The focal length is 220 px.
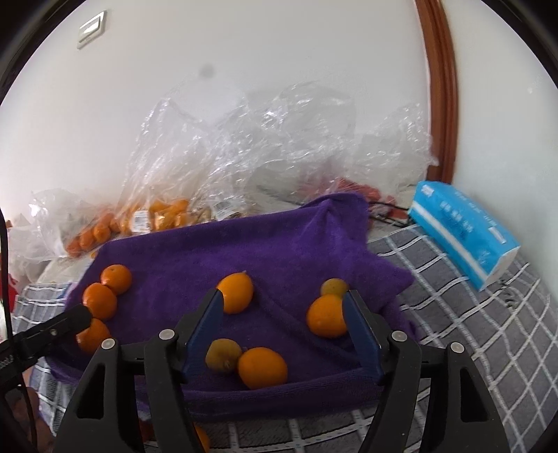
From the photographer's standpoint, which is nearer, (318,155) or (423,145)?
(318,155)

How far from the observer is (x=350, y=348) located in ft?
0.466

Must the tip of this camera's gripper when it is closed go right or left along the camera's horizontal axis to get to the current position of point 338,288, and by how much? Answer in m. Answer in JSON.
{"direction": "right", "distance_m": 0.045}

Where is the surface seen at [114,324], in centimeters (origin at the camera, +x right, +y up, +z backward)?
(-18.0, -9.3, -16.3)

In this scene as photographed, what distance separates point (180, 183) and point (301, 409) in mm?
343

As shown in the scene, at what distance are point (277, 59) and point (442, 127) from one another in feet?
1.313

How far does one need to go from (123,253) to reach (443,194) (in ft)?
1.400

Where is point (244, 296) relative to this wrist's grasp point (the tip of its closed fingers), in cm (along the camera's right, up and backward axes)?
(-3.4, -1.3, -4.7)

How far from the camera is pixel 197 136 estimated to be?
305 mm

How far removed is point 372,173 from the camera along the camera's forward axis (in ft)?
1.115

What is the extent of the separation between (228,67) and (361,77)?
10.16 inches

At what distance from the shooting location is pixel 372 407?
4.03 inches

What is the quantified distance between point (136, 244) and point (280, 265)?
0.200 m

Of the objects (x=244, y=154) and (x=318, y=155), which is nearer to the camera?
(x=318, y=155)

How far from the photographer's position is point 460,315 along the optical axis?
0.455ft

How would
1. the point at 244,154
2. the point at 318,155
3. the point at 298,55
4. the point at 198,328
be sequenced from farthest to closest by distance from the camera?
the point at 298,55 > the point at 244,154 > the point at 318,155 > the point at 198,328

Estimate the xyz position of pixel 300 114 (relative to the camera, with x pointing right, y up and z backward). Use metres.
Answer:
(0.019, 0.135, -0.207)

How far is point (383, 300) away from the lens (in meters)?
0.143

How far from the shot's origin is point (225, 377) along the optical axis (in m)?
0.131

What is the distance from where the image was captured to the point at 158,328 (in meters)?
0.168

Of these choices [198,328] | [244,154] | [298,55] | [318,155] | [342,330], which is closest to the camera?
[198,328]

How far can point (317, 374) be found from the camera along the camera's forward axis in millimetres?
130

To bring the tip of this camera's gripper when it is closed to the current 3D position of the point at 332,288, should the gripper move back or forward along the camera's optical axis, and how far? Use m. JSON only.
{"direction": "forward", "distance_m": 0.045}

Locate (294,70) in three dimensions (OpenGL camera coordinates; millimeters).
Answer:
(21, 309, -308)

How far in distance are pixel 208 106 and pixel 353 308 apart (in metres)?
0.395

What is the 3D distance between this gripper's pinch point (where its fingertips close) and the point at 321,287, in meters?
0.080

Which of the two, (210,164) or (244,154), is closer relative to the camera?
(244,154)
